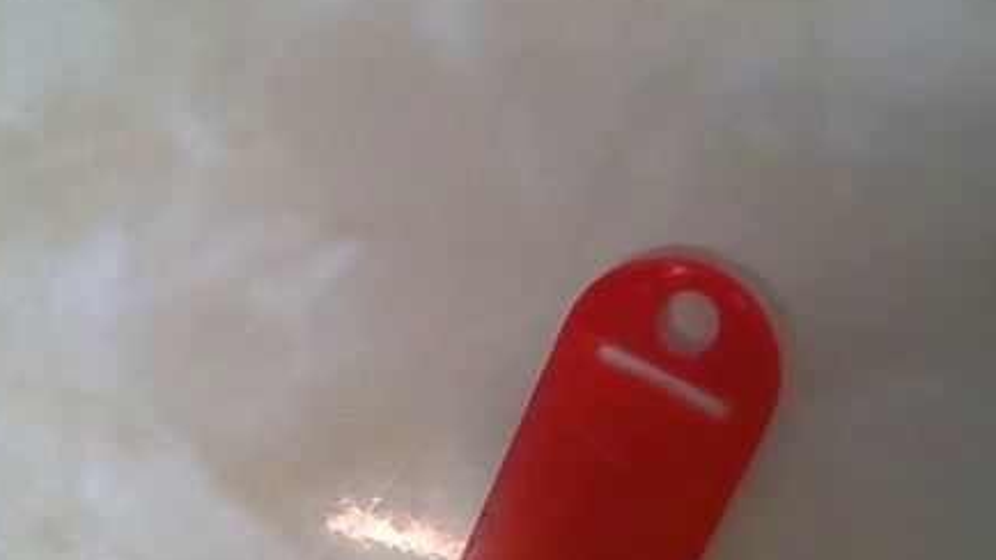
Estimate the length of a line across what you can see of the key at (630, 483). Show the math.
True span: about 2.3 cm
Edge pixels: (517, 427), (718, 528)
Apparent span = sqrt((718 - 517)^2 + (528 - 427)^2) = 225 px
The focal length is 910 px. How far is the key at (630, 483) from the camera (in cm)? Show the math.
Distance from the camera = focal length * true span / apparent span = 910 * 2.3 / 225 = 9.3 cm
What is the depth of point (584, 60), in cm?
8.7
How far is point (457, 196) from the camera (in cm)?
9.3
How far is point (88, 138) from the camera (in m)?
0.105
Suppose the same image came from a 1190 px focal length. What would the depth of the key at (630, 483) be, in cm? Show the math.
Distance from the camera = focal length * true span / apparent span = 1190 * 2.3 / 225 = 12.2 cm
